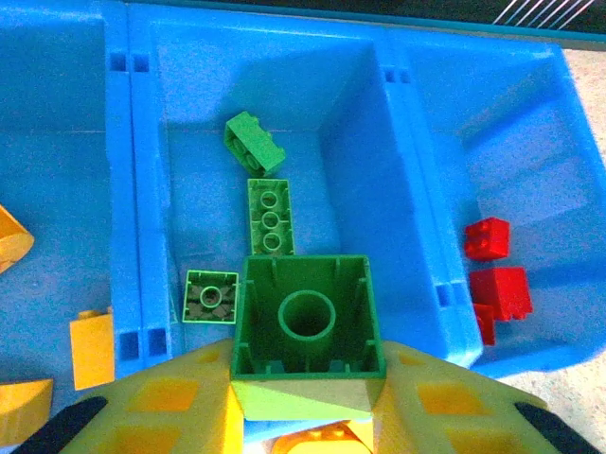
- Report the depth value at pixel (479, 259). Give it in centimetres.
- Pixel (479, 259) sits about 32.9 cm away.
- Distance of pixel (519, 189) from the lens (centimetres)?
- The camera is 31.0 cm from pixel (519, 189).
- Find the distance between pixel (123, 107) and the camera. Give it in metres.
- I'd say 0.174 m.
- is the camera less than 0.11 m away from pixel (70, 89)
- no
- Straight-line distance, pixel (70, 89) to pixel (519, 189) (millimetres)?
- Close to 347 mm.
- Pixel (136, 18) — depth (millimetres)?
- Roughly 189 mm.
